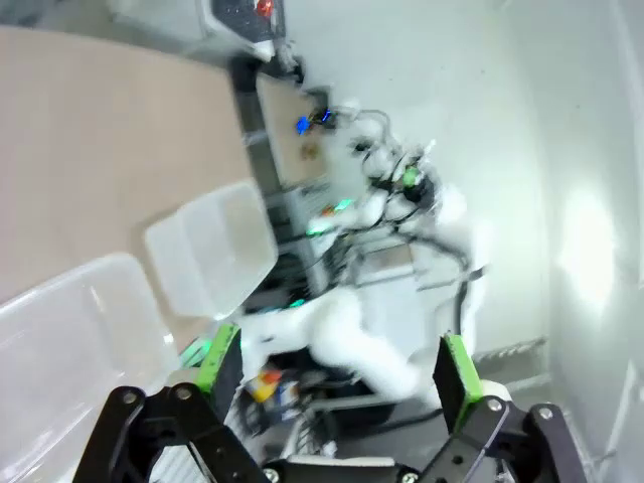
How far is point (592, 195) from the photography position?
2068mm

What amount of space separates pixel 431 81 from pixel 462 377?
3.386 meters

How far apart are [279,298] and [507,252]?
2287 mm

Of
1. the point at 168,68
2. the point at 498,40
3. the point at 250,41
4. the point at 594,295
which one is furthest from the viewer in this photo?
the point at 498,40

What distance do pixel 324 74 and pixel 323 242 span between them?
1916 millimetres

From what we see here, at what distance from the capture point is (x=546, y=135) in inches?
102.65

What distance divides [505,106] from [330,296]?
287.6 centimetres

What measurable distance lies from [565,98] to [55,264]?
9.841 feet

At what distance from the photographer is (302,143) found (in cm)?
240.8

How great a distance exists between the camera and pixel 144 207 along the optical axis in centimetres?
60.0

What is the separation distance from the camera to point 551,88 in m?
2.289

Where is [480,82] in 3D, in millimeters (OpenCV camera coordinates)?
(1438, -1494, 2862)

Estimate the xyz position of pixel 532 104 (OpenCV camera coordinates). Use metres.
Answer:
(1.896, -1.282, 2.723)

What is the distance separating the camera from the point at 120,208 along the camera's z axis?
540mm

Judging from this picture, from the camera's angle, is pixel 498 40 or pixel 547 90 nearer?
pixel 547 90

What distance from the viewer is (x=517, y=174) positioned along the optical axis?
2993mm

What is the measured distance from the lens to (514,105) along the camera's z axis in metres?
2.834

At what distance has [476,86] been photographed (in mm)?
2883

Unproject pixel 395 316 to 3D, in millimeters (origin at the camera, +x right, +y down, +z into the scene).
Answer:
(434, 409, 2086)

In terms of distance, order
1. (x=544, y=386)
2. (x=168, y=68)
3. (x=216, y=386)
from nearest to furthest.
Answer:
(x=216, y=386) → (x=168, y=68) → (x=544, y=386)

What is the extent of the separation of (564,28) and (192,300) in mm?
2781

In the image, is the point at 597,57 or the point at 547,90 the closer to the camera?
the point at 597,57

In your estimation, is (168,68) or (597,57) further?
(597,57)
